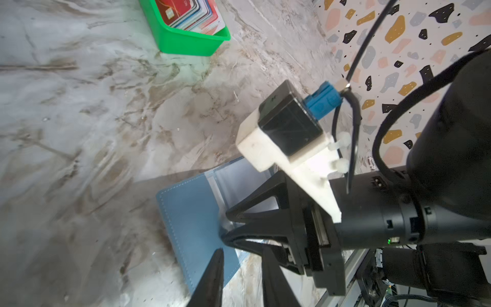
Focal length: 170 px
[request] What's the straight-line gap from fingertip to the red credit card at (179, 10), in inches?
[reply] 10.0 inches
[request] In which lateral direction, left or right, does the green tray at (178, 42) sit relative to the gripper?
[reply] left
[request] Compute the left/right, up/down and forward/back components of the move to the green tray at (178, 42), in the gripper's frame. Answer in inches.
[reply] 3.0 inches left; 4.4 inches up; 7.1 inches forward
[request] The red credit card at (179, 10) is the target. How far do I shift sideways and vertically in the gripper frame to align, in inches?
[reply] 2.9 inches left; 5.7 inches up
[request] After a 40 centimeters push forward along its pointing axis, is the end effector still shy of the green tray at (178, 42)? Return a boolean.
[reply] false
